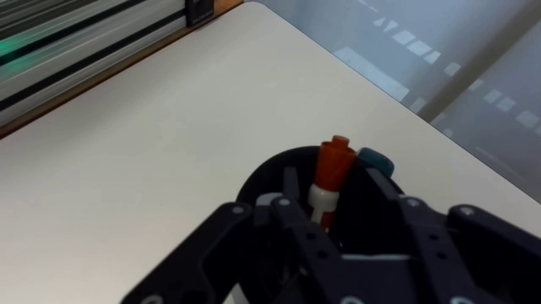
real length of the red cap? 0.03 m
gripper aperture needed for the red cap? 0.02 m
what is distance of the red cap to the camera 0.16 m
